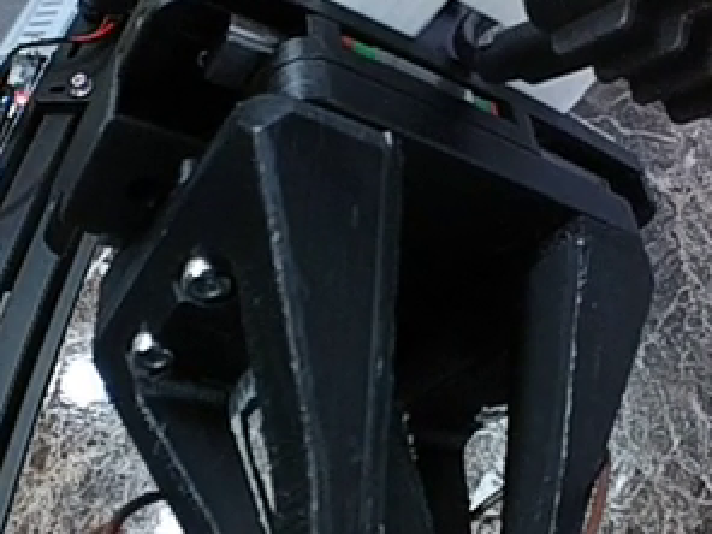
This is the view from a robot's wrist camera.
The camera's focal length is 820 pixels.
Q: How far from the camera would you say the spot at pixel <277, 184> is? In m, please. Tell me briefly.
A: Looks like 0.099 metres.
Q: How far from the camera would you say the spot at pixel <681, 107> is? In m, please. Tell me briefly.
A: Looks like 0.103 metres.
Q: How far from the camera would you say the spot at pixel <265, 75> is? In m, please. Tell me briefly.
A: Looks like 0.110 metres.
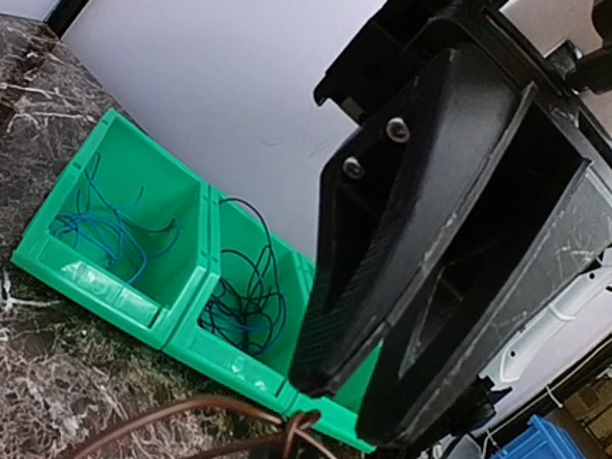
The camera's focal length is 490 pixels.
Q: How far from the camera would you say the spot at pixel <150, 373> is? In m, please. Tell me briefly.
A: Looks like 0.335 metres.
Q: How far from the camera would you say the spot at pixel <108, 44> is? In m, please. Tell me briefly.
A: Looks like 0.700 metres.
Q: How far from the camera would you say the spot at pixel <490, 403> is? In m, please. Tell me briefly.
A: Looks like 0.470 metres.
